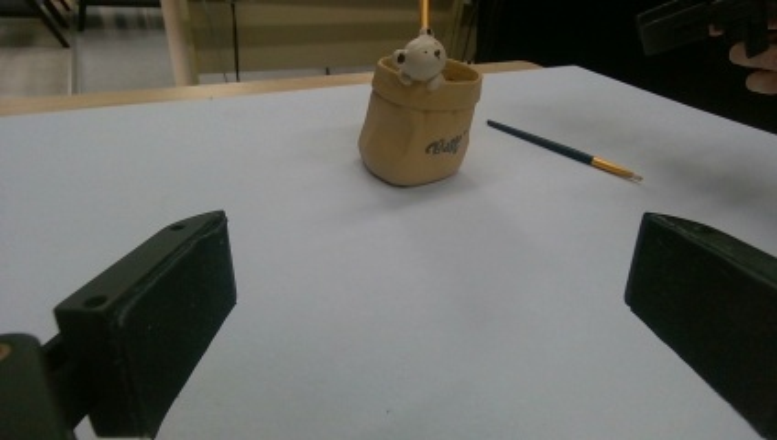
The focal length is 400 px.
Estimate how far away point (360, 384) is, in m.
0.165
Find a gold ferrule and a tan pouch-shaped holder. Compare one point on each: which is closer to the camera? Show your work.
Gold ferrule: at (611, 167), depth ≈ 35.2 cm
Tan pouch-shaped holder: at (420, 129), depth ≈ 26.6 cm
Compare the depths: 26.6 < 35.2
Answer: tan pouch-shaped holder
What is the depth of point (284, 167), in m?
0.297
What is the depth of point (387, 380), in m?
0.168
